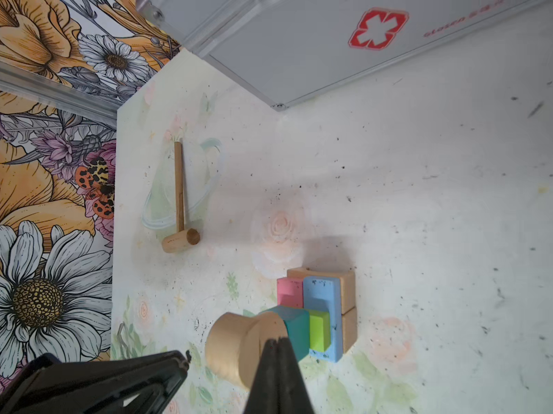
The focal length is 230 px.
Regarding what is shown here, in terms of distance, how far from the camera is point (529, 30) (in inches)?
6.42

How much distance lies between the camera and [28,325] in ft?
1.604

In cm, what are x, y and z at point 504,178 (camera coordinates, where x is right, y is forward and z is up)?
(15.8, 16.2, 1.9)

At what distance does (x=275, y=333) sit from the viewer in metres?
0.147

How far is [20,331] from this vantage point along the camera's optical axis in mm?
479

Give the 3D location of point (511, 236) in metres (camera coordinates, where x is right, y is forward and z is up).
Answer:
(0.160, 0.157, -0.019)

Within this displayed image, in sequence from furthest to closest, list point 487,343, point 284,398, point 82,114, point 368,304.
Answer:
point 82,114, point 368,304, point 487,343, point 284,398

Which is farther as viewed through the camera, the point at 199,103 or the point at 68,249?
the point at 68,249

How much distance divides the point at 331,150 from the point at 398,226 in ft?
0.313

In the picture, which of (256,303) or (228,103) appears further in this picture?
(228,103)

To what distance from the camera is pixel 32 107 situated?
0.545 metres

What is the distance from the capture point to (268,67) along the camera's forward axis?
214mm

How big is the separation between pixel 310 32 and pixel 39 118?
68.7cm

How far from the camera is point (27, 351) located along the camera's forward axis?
19.01 inches

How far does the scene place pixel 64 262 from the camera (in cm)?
54.8

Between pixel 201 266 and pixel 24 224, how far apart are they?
0.458 meters

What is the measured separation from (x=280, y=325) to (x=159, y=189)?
15.82 inches

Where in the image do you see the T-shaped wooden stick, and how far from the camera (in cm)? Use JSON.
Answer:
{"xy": [180, 200], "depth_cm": 39.3}
